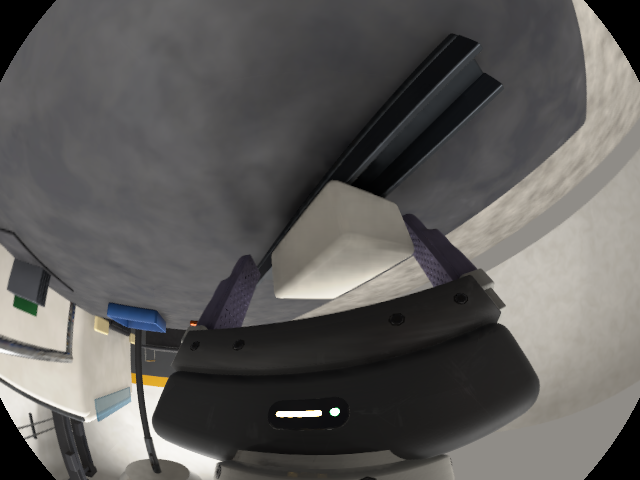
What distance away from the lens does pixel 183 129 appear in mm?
77

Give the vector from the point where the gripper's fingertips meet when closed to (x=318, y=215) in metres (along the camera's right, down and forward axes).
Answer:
(-0.005, -0.017, -0.053)

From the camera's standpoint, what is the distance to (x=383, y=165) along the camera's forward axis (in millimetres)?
114

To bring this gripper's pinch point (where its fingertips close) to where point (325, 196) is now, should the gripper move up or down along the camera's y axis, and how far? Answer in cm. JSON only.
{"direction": "up", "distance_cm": 2.5}

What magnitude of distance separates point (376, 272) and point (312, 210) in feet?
0.167

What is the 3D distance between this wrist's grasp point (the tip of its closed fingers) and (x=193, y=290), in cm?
21.6

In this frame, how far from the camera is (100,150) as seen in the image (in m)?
0.065

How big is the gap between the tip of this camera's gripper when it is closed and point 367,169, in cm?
6.3

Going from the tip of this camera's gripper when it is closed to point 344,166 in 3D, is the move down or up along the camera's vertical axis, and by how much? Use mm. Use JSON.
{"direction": "up", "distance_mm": 43}

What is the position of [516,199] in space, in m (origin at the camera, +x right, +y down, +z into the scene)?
(2.232, -0.460, 1.688)

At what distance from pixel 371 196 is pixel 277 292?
0.265ft

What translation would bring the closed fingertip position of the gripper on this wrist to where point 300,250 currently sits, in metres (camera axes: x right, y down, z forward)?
(-0.014, 0.000, -0.042)

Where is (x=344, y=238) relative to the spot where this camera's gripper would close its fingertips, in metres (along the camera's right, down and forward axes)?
(0.005, -0.006, -0.070)

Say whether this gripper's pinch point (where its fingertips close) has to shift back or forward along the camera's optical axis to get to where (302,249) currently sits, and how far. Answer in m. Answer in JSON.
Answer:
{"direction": "back", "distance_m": 0.044}

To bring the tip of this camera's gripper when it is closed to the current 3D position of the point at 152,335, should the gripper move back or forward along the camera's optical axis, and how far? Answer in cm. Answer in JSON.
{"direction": "forward", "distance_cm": 137.3}

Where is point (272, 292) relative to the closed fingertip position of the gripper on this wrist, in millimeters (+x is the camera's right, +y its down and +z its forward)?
(-73, 71, 149)

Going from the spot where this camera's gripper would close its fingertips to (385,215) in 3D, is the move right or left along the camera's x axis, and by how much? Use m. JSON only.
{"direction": "right", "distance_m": 0.029}

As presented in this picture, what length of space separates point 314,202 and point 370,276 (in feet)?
0.181

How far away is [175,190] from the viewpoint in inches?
4.25

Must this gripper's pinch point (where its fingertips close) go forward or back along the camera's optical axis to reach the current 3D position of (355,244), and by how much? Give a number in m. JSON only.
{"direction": "back", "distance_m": 0.068}
